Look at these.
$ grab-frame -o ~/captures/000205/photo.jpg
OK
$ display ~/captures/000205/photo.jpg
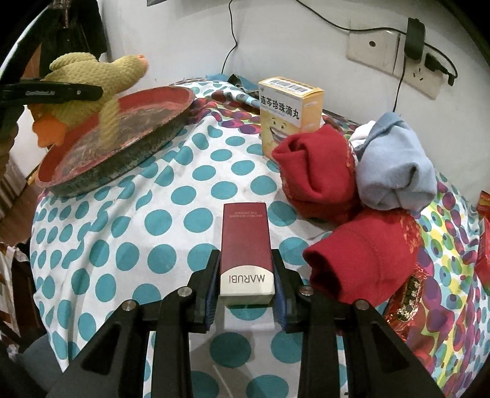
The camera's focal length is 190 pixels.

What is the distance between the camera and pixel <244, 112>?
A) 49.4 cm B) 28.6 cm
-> B
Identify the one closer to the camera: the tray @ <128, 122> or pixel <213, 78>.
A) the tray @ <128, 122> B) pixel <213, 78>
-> A
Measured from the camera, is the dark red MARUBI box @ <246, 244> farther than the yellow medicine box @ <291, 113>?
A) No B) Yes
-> A
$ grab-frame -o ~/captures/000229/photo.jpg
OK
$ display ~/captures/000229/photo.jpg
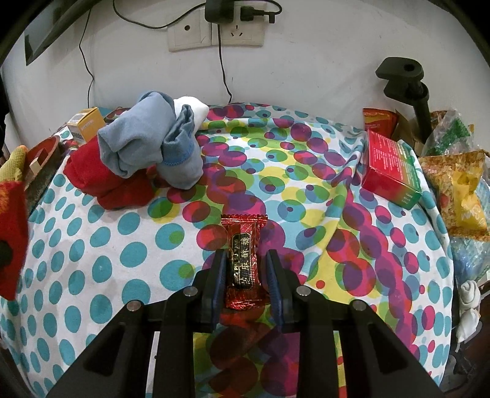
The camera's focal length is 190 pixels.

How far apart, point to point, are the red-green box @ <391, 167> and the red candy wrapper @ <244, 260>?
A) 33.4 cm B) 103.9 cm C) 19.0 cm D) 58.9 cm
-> C
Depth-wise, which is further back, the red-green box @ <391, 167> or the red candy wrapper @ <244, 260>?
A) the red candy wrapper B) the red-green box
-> B
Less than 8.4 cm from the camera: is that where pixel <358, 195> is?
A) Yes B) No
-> B
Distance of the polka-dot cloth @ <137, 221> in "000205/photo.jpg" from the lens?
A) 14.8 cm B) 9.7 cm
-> A
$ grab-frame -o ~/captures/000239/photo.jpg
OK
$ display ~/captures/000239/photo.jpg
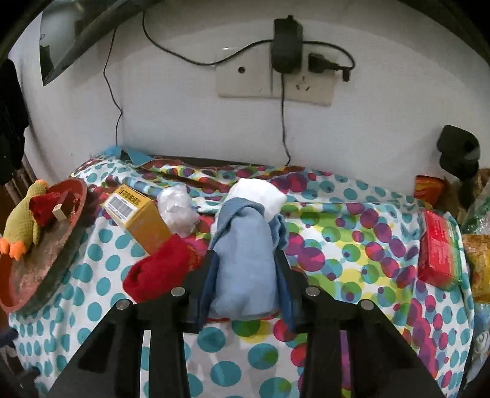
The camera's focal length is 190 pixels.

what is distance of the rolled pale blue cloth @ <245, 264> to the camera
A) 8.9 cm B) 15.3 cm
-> A
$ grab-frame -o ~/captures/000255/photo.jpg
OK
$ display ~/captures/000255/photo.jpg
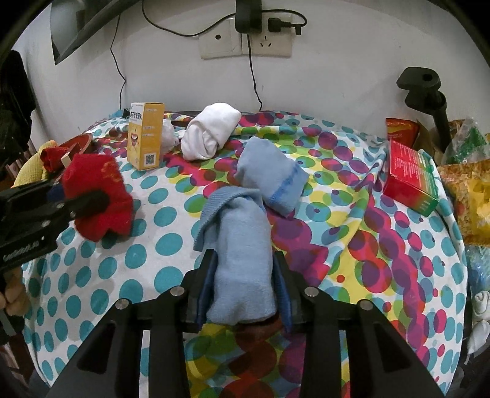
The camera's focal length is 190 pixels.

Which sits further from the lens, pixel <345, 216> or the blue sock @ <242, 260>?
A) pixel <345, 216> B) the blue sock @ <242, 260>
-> A
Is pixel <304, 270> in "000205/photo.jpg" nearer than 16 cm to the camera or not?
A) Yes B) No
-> A
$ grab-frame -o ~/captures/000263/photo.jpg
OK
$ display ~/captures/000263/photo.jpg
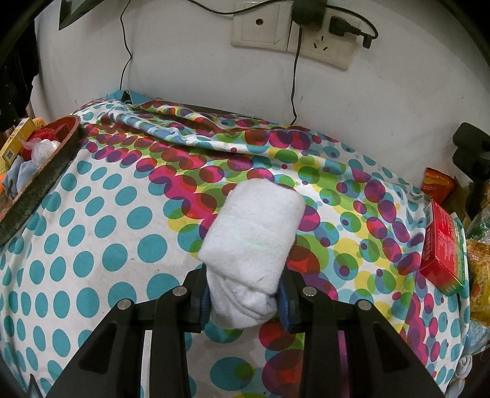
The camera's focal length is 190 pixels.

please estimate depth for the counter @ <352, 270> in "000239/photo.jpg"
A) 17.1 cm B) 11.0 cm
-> A
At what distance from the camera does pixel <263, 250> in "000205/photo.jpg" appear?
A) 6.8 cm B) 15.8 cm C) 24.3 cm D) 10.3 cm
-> D
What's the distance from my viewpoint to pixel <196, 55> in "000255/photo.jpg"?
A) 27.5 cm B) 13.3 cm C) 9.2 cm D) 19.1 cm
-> A
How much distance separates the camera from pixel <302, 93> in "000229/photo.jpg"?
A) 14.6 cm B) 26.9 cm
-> B
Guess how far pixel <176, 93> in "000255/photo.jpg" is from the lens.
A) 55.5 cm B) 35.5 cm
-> B
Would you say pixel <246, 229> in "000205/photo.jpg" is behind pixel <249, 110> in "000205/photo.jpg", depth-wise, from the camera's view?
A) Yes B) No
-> B
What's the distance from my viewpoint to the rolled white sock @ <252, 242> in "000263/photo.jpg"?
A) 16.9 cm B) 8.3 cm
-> B
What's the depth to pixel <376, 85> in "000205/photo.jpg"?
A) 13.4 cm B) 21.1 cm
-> B
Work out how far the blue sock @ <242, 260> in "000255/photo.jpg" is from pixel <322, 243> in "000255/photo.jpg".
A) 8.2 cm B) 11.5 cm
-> A
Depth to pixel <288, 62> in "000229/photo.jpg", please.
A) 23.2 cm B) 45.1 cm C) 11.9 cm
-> A
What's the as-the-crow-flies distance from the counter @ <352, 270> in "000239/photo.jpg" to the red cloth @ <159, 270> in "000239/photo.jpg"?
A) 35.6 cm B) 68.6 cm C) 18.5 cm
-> C
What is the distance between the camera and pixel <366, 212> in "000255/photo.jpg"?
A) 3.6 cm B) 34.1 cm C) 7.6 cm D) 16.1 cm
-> D
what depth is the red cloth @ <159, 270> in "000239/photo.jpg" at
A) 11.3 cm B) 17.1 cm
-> A
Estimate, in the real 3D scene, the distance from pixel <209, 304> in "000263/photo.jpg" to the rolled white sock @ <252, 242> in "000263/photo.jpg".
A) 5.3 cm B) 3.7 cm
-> B
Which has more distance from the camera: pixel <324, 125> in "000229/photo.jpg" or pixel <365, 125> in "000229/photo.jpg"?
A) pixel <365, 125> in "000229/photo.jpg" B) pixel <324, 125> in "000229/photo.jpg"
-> A
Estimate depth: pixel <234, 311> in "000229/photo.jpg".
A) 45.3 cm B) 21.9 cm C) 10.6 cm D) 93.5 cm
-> C
